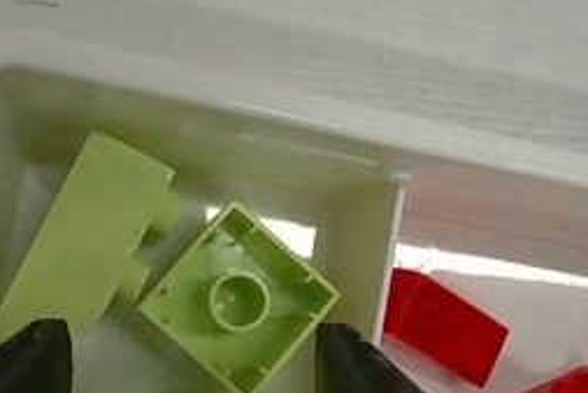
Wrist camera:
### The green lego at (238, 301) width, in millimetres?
Around 31 mm, I'd say.

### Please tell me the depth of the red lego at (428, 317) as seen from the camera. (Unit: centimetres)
That's 20.9 cm.

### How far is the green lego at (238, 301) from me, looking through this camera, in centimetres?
Around 19.7 cm.

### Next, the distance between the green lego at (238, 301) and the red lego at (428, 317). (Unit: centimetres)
About 4.5 cm, straight-line.

